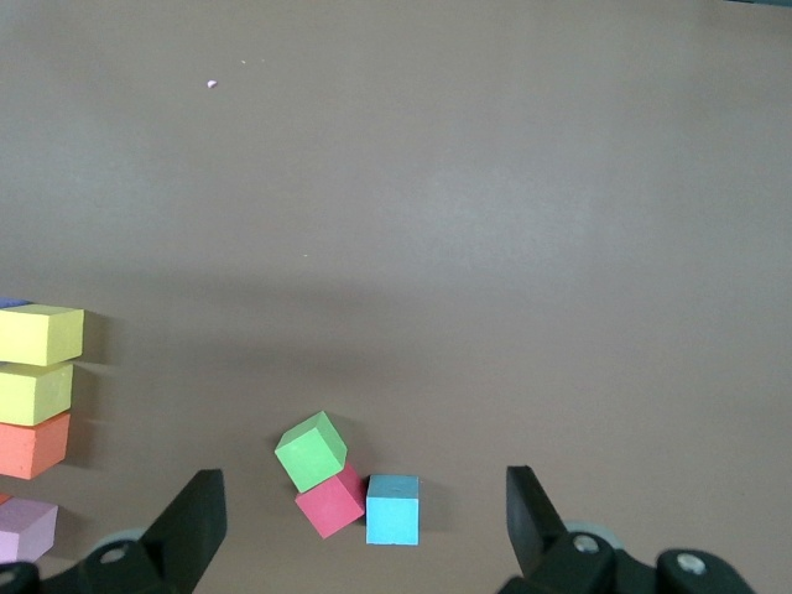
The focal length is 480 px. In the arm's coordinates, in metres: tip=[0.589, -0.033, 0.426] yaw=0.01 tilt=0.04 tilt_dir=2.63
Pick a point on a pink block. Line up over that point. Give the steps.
Pink block: pixel (334, 504)
Where the gripper would land: (399, 314)
Offset right in the image ~ -0.077 m
Offset up in the image ~ -0.217 m
Image right, in the arm's axes = (cos(yaw), sin(yaw)) = (cos(0.01), sin(0.01)) = (1.000, 0.010)
Image up, in the arm's axes = (-sin(yaw), cos(yaw)) = (-0.010, 1.000)
Move = offset right * image right + offset up * image up = -0.077 * (1.000, 0.010) + (-0.217) * (-0.010, 1.000) = (-0.075, -0.218) m
Target = tip + move = (0.589, -0.033) + (-0.075, -0.218) = (0.514, -0.251) m
Distance to move = sqrt((-0.075)**2 + (-0.218)**2) = 0.231 m
Lined up before moving (within 0.02 m)? 0.231 >= 0.02, so no
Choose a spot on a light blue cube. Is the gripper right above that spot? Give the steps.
Light blue cube: pixel (391, 500)
Where the gripper would land: (399, 314)
Offset right in the image ~ -0.010 m
Offset up in the image ~ -0.215 m
Image right, in the arm's axes = (cos(yaw), sin(yaw)) = (cos(0.01), sin(0.01)) = (1.000, 0.010)
Image up, in the arm's axes = (-sin(yaw), cos(yaw)) = (-0.010, 1.000)
Move = offset right * image right + offset up * image up = -0.010 * (1.000, 0.010) + (-0.215) * (-0.010, 1.000) = (-0.008, -0.215) m
Target = tip + move = (0.589, -0.033) + (-0.008, -0.215) = (0.581, -0.248) m
Distance to move = sqrt((-0.008)**2 + (-0.215)**2) = 0.215 m
Lined up (within 0.02 m)? 0.215 >= 0.02, so no
